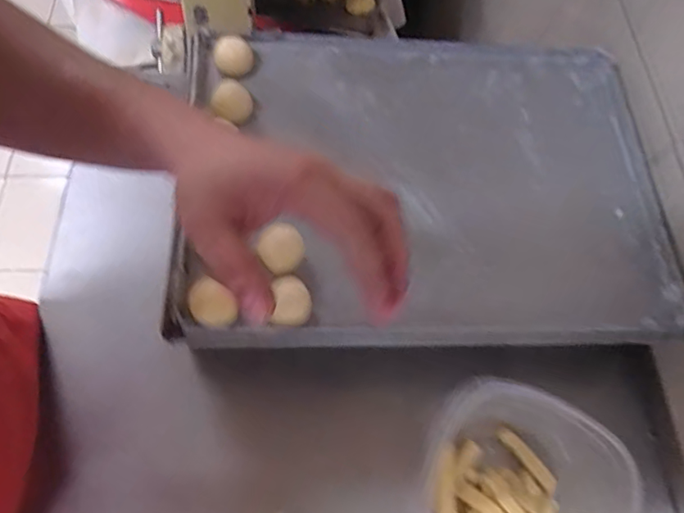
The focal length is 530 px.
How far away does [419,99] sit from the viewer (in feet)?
1.810

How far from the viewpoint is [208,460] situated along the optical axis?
18.56 inches

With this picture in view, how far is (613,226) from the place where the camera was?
508 mm

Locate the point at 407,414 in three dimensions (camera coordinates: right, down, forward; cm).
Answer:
(6.0, 14.6, 49.0)

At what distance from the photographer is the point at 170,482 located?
0.458 metres

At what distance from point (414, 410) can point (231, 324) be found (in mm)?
192

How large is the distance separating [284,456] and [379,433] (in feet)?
0.293

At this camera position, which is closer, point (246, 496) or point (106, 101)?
point (106, 101)

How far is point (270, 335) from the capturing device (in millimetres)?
416

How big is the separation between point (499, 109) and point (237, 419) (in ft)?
1.334

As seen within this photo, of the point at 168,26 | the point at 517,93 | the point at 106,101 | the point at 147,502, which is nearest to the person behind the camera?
the point at 106,101

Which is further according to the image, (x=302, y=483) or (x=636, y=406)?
(x=636, y=406)

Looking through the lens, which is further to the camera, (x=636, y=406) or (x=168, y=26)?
(x=168, y=26)

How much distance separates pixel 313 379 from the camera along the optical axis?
508 mm

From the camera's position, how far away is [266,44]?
21.95 inches

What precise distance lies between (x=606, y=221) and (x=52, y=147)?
47.7 cm

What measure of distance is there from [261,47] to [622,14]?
1.333 ft

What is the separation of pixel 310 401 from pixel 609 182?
1.168 ft

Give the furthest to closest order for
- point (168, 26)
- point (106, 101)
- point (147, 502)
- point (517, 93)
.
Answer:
1. point (168, 26)
2. point (517, 93)
3. point (147, 502)
4. point (106, 101)

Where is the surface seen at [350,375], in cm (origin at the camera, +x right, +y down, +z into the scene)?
(0.8, 11.6, 51.2)

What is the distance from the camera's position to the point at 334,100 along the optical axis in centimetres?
55.9

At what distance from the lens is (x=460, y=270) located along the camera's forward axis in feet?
1.556

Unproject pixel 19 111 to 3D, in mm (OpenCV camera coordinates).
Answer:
(-213, -96, 337)
